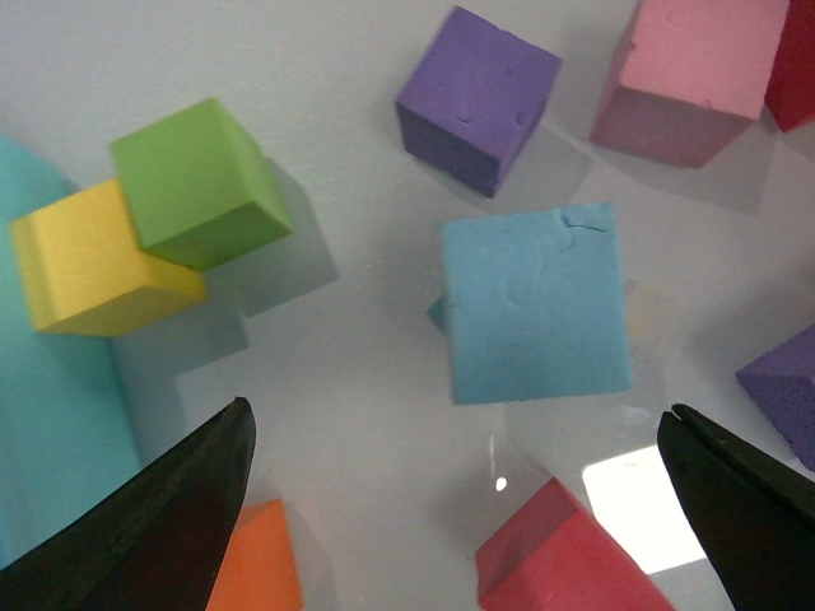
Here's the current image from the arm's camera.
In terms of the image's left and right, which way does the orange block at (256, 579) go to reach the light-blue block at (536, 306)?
right
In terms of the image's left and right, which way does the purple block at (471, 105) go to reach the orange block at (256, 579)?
left
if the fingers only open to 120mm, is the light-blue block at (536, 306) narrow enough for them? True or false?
true
